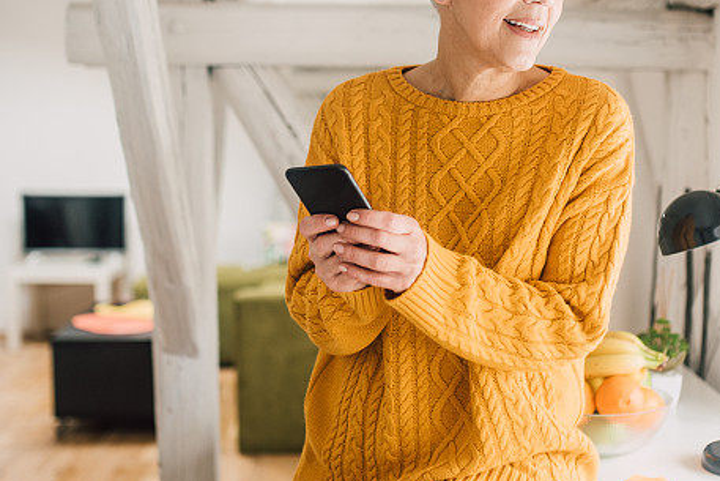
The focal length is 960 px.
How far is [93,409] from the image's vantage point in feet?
14.8

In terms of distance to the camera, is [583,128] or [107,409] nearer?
[583,128]

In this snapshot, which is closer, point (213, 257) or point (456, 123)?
point (456, 123)

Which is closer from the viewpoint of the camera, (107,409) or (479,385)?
(479,385)

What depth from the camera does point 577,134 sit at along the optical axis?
1.22 m

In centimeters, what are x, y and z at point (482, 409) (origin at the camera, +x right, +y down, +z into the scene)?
(15, 21, 119)

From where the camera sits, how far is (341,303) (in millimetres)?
1227

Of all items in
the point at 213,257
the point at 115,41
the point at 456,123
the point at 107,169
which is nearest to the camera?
the point at 456,123

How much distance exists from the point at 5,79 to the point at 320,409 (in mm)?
6164

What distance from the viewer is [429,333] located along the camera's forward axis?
1.11 meters

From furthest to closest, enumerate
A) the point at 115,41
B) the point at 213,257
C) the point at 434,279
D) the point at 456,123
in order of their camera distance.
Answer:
the point at 213,257
the point at 115,41
the point at 456,123
the point at 434,279

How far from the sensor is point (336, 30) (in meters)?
2.42

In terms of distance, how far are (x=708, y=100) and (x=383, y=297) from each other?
1648mm

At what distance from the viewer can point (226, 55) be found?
2431 millimetres

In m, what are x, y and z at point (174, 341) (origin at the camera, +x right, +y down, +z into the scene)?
(-0.46, 0.25, 2.43)

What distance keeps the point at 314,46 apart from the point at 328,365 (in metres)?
1.26

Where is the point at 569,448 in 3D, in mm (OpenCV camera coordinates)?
(280, 278, 1271)

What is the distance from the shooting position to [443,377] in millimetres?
1253

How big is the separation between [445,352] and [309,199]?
0.29 meters

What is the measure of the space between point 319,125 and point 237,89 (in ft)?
3.64

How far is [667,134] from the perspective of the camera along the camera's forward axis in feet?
8.39

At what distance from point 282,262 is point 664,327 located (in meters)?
4.19

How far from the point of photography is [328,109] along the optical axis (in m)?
1.38
